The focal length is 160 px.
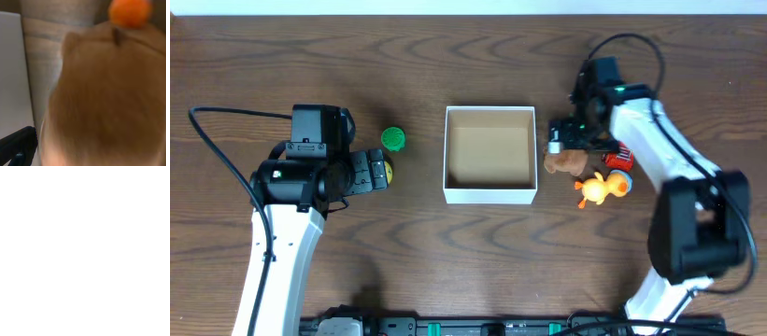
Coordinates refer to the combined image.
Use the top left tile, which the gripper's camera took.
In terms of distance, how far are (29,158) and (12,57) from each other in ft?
0.256

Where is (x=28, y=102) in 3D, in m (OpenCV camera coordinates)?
(-0.051, 0.019, 0.160)

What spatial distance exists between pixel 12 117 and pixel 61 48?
70 millimetres

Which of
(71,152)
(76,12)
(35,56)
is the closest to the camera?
(71,152)

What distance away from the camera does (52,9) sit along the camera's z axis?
0.427ft

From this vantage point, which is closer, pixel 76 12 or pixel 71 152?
pixel 71 152

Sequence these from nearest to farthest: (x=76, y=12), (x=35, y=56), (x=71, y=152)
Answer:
(x=71, y=152), (x=76, y=12), (x=35, y=56)

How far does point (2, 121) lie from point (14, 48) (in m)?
0.057

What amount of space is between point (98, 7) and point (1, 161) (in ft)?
0.370

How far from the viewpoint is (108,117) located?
79 millimetres

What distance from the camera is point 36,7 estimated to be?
133 mm

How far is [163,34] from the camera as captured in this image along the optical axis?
11.1cm

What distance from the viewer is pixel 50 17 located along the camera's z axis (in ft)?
0.436

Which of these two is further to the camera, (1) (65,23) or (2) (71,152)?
(1) (65,23)

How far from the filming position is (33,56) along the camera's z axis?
148mm

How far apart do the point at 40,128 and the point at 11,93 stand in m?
0.054

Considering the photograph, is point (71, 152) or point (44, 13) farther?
point (44, 13)

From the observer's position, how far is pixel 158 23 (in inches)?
4.33

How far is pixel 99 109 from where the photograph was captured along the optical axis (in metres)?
0.080

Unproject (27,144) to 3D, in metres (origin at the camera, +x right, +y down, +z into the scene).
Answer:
(-0.031, 0.035, 0.094)

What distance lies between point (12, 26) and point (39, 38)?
0.021 metres

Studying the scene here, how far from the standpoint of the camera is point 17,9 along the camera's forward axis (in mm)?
138

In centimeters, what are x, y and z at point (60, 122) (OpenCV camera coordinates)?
(-1.1, 2.0, 8.4)
